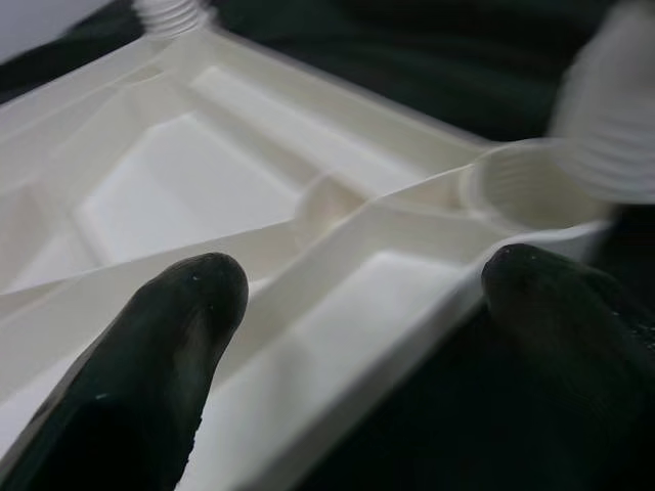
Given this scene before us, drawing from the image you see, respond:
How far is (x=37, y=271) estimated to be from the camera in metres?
0.199

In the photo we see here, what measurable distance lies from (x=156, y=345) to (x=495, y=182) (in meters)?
0.143

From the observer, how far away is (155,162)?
0.829ft

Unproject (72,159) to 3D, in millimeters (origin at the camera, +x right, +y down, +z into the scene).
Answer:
(-151, -51, 236)

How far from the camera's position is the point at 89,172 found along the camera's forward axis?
0.244m

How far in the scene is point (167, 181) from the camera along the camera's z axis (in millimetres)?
237

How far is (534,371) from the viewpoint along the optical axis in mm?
81

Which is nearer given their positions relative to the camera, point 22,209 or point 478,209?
point 478,209

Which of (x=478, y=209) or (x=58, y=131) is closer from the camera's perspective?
(x=478, y=209)

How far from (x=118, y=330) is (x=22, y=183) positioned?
208 mm

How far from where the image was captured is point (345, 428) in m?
0.136

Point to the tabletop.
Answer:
[430,409]

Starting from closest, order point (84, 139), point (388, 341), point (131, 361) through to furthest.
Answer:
1. point (131, 361)
2. point (388, 341)
3. point (84, 139)

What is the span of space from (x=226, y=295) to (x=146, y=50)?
28.3cm

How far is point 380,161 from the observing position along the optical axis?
198 millimetres

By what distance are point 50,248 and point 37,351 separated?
0.225 feet

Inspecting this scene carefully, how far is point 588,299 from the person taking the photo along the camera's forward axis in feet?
0.223

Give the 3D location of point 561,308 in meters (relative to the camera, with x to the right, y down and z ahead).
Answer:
(0.041, 0.011, 0.073)
